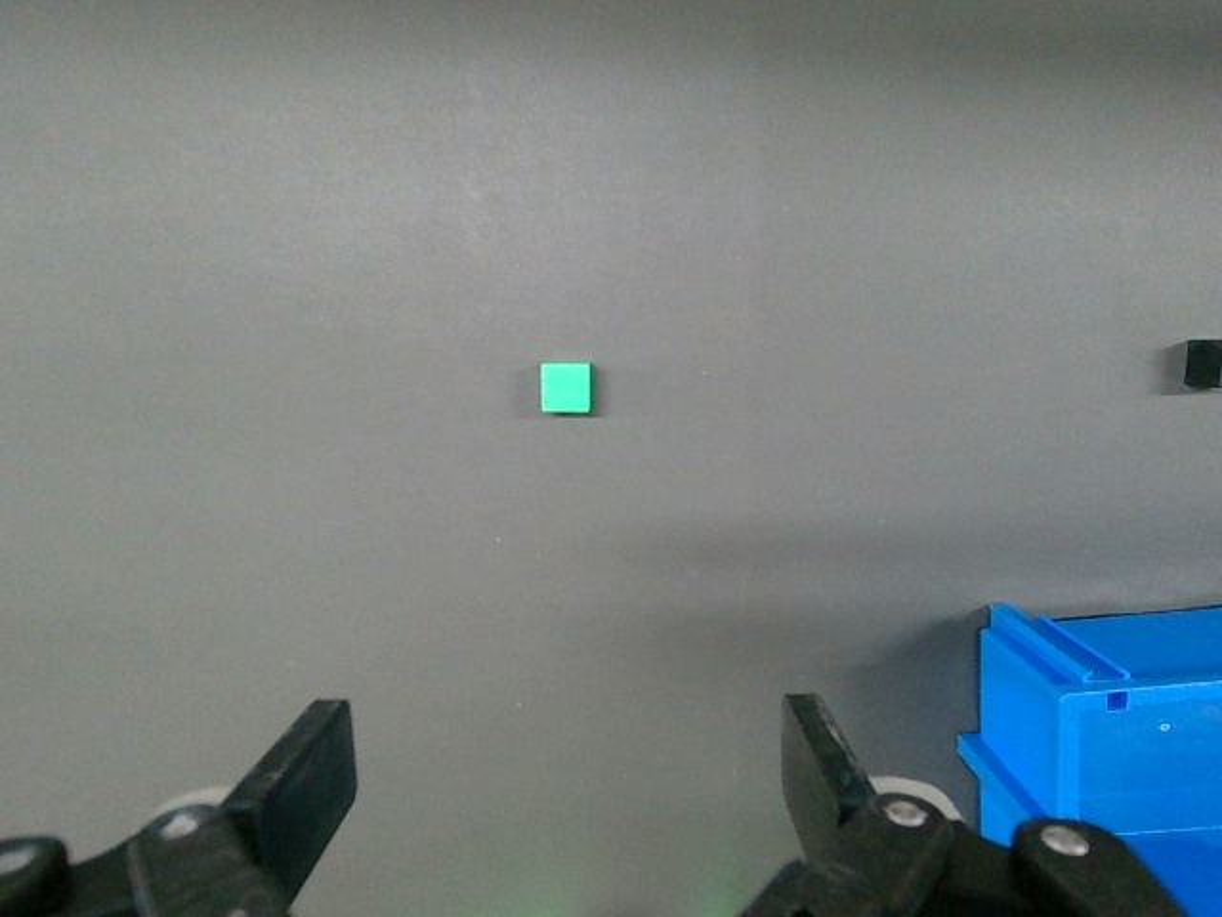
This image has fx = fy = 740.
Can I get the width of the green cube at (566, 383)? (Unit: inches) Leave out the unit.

1.5

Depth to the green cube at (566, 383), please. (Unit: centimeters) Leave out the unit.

55.2

